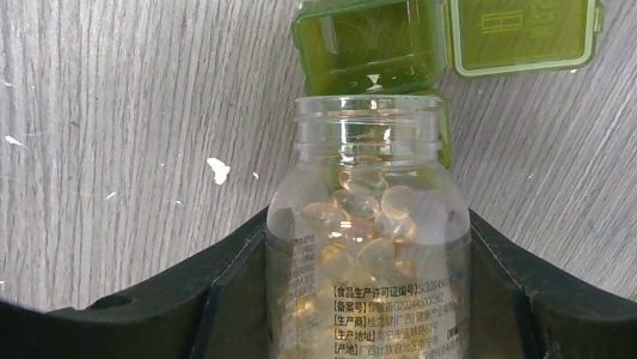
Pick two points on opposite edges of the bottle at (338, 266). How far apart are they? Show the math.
True size: about 4.7 cm
Edge pixels: (267, 266), (469, 266)
Size in pixels = 469 - 267 = 202 px
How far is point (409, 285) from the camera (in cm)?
9.8
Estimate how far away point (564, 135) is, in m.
0.182
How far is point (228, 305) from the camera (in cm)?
8.8
